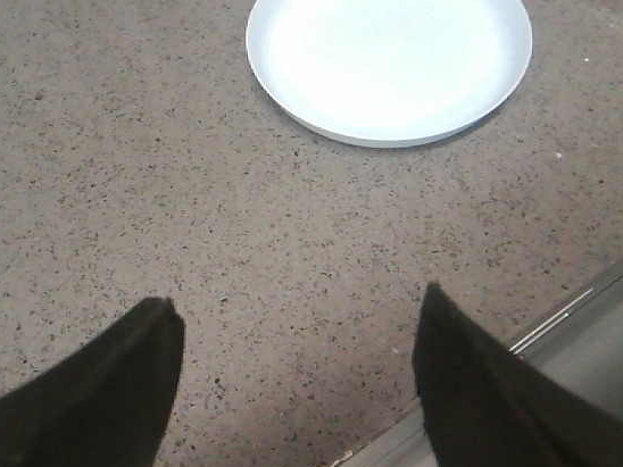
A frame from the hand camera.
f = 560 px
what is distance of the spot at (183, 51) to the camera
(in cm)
38.8
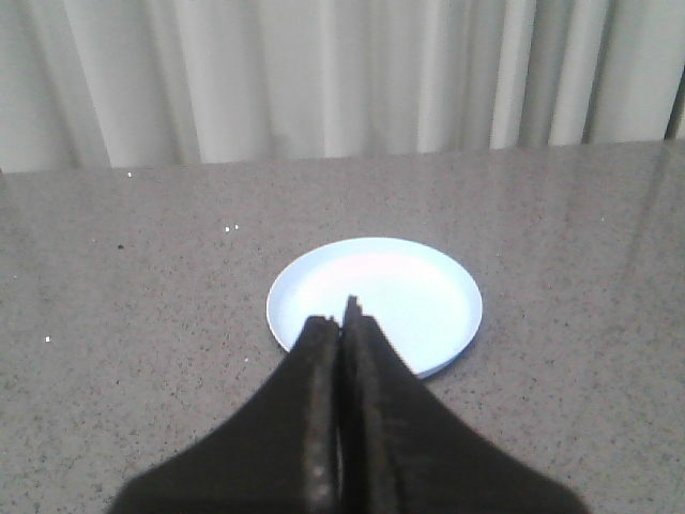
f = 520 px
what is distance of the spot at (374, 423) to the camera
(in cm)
7.6
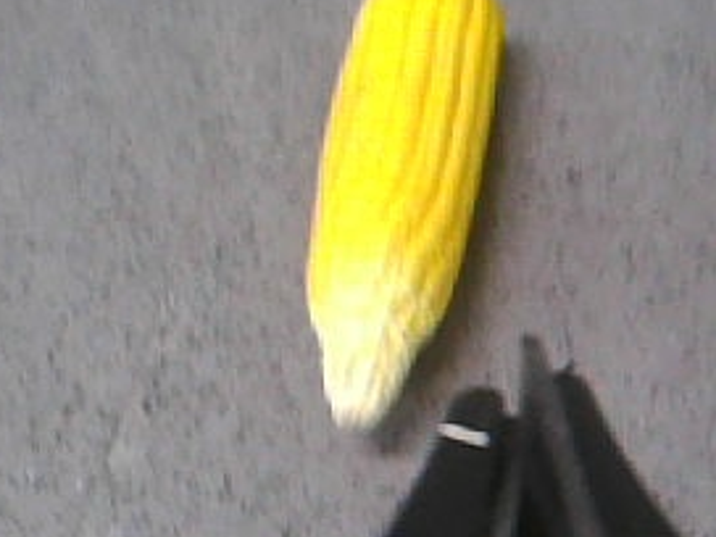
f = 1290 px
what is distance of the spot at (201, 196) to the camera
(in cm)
43.9
